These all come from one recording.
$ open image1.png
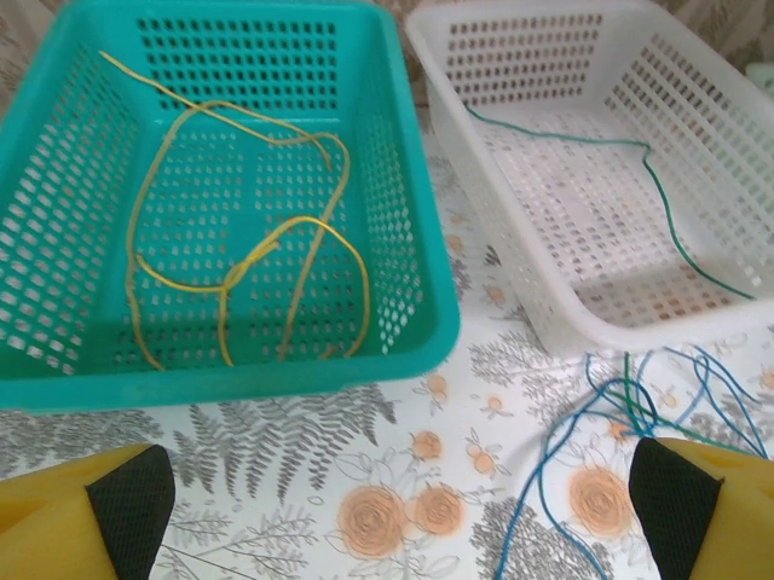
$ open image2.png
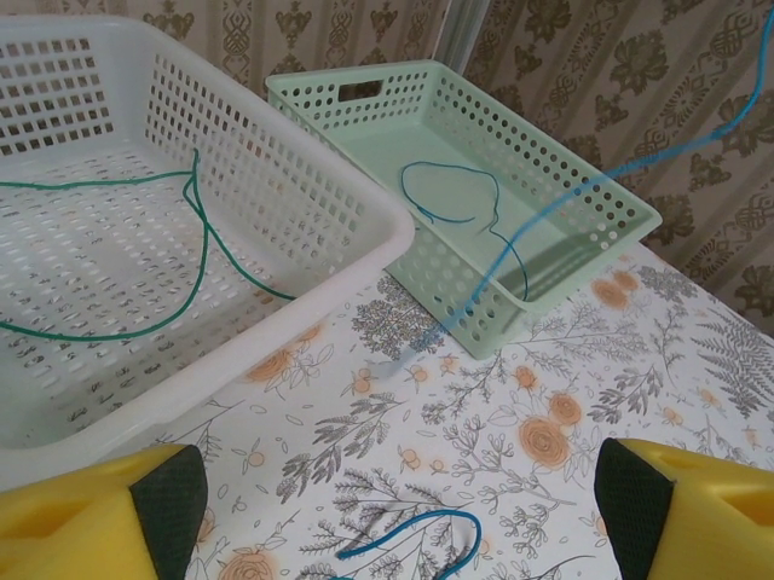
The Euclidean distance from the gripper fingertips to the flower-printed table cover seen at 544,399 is 31.4 cm.
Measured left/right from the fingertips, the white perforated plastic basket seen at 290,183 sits 8.0 cm left.
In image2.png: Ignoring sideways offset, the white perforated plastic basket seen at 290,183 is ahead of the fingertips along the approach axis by 29.3 cm.
